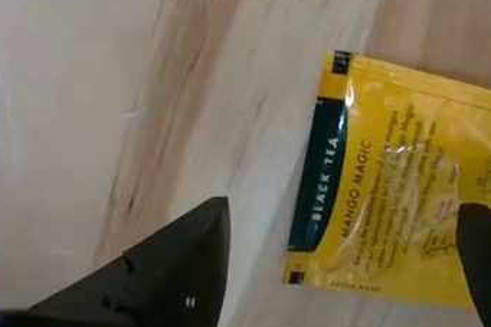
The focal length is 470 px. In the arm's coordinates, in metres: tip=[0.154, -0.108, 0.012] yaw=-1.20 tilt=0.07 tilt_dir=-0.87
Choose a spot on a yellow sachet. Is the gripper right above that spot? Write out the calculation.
Yellow sachet: pixel (426, 143)
Going straight down, the gripper lands at: (342, 195)
Error right in the image: about 0.021 m
Error up in the image: about 0.014 m
Image right, in the arm's axes = (cos(yaw), sin(yaw)) = (cos(-1.20), sin(-1.20)) = (0.362, -0.932)
Image up, in the arm's axes = (-sin(yaw), cos(yaw)) = (0.932, 0.362)
Move = error right * image right + error up * image up = 0.021 * (0.362, -0.932) + 0.014 * (0.932, 0.362) = (0.021, -0.015) m
Target = tip + move = (0.154, -0.108) + (0.021, -0.015) = (0.175, -0.123) m
Distance to move = sqrt(0.021^2 + (-0.015)^2) = 0.026 m
Lined up (within 0.02 m)? 0.026 >= 0.02, so no
